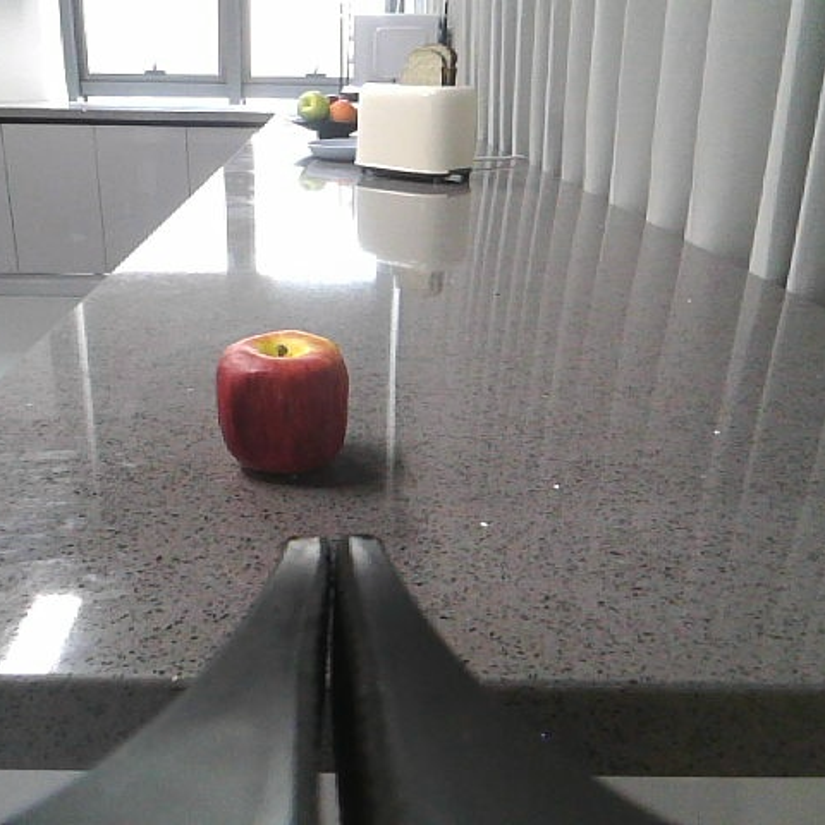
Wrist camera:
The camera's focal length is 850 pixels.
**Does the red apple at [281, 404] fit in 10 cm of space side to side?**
yes

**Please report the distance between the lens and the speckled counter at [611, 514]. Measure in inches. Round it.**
16 in

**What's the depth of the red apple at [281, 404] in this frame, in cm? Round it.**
41 cm

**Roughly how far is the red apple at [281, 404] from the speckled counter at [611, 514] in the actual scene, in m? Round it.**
0.16 m

